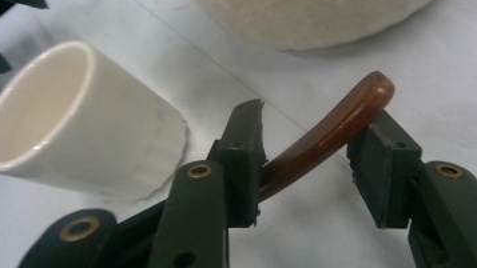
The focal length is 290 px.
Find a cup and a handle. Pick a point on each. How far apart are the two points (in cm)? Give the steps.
Cup: pixel (92, 132), depth: about 11.6 cm
Handle: pixel (356, 111), depth: about 8.4 cm
Difference in the image plane: about 9.7 cm
Depth difference = 11.6 - 8.4 = 3.2 cm
Straight-line distance = sqrt(difference in the image plane^2 + depth difference^2) = sqrt(9.7^2 + 3.2^2) = 10.2 cm
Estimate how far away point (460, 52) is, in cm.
13.4
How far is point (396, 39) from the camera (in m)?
0.150
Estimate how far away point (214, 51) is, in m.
0.201
